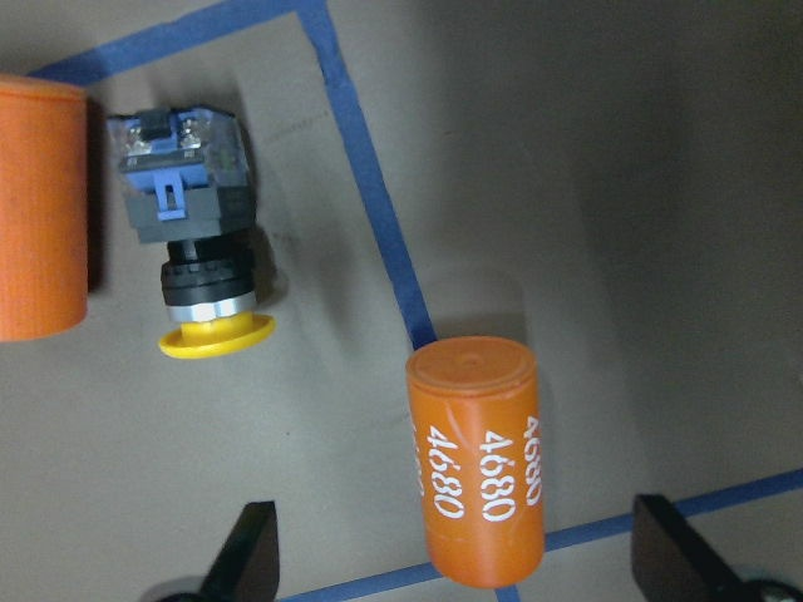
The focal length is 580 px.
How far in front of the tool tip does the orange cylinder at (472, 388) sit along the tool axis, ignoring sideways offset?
3.2 centimeters
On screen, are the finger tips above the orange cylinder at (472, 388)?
no
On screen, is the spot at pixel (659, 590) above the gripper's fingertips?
no
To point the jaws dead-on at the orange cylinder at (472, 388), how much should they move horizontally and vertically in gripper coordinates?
right 0.9 centimeters, then up 2.7 centimeters
